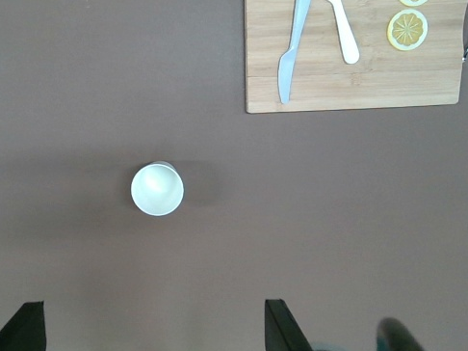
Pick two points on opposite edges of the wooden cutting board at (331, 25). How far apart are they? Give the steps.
True size: about 33.2 cm
Opposite edges: (245, 29), (464, 20)
Size in pixels = sqrt((464 - 245)^2 + (29 - 20)^2) = 219 px
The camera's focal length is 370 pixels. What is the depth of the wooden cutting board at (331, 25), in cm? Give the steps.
Distance = focal length * true size / size in pixels = 370 * 33.2 / 219 = 56.1 cm
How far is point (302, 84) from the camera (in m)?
0.57
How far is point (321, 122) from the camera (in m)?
0.60
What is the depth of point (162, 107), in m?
0.59
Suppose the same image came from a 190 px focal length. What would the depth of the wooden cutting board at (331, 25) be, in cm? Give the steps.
Distance = focal length * true size / size in pixels = 190 * 33.2 / 219 = 28.8 cm
